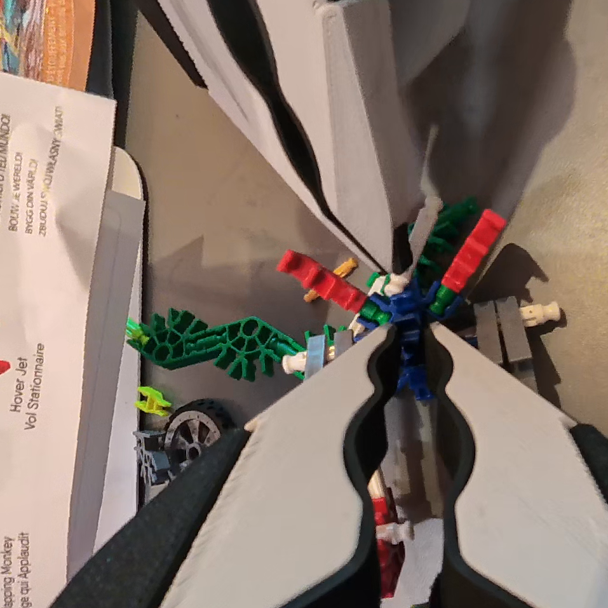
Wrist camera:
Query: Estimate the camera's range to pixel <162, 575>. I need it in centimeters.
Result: 7.0 centimetres
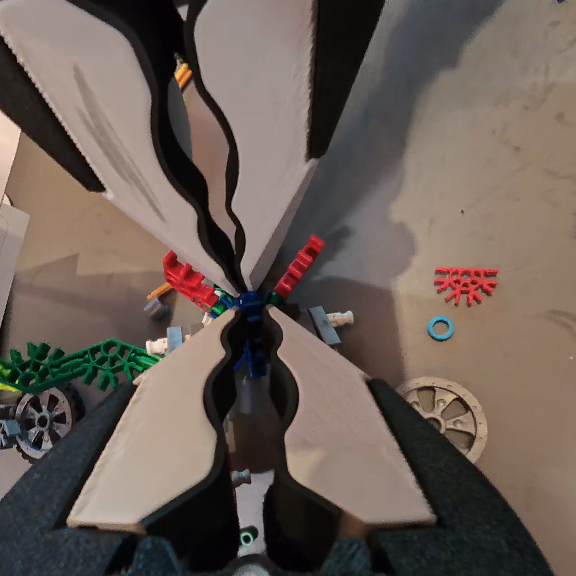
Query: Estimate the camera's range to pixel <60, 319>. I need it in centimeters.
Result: 19.5 centimetres
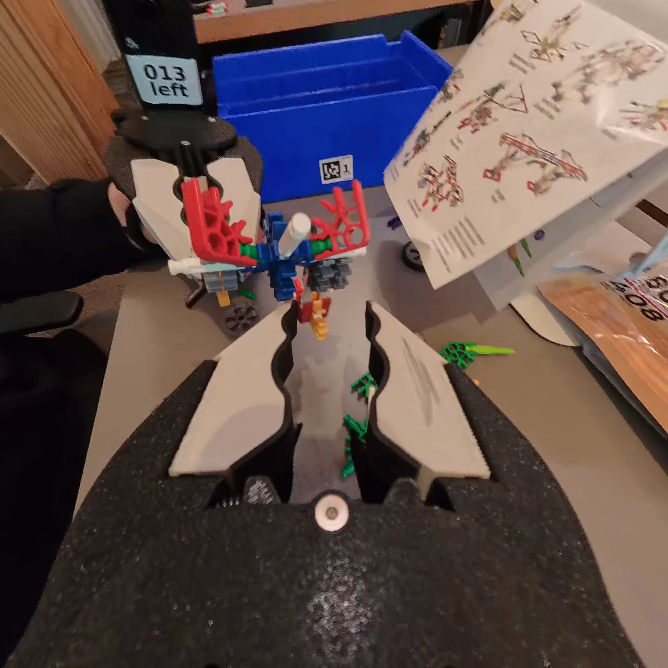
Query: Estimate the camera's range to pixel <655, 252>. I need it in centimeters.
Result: 22.3 centimetres
